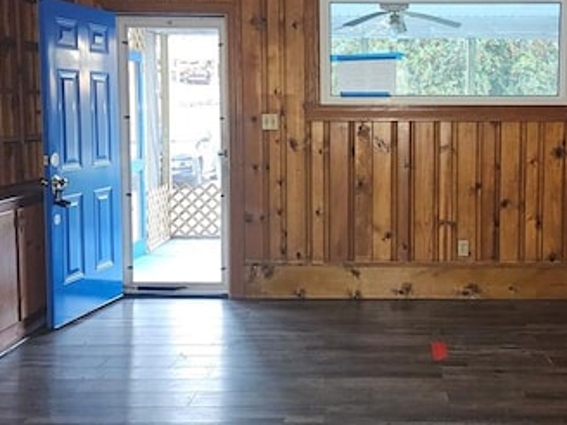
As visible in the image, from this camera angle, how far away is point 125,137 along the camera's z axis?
19.1 ft

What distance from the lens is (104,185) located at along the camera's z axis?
17.9 feet

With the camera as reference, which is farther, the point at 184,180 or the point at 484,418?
the point at 184,180

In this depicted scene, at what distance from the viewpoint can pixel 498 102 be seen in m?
5.28

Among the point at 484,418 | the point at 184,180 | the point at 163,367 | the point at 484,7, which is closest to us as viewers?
the point at 484,418

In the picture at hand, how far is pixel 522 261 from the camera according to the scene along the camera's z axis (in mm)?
5401

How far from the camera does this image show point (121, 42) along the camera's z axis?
565 cm

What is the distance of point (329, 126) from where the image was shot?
547 centimetres

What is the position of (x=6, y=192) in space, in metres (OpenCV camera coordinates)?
(-1.65, -0.13, 4.78)

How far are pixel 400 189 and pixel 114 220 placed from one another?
6.80 ft

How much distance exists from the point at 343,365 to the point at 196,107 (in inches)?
179

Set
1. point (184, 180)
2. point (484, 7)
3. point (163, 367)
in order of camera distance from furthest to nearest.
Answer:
point (184, 180), point (484, 7), point (163, 367)

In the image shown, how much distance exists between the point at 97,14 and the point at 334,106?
1729 millimetres

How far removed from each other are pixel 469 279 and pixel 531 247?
20.3 inches

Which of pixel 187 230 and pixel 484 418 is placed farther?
pixel 187 230

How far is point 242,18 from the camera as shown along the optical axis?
5.40 m

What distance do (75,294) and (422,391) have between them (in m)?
2.51

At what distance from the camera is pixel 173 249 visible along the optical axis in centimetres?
767

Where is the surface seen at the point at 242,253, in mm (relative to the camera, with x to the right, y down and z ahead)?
(-288, 295, 5643)

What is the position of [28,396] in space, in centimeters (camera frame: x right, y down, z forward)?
(-122, 89, 390)

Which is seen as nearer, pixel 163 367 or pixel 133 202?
pixel 163 367

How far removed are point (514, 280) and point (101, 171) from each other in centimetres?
306

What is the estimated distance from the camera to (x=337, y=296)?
559 centimetres
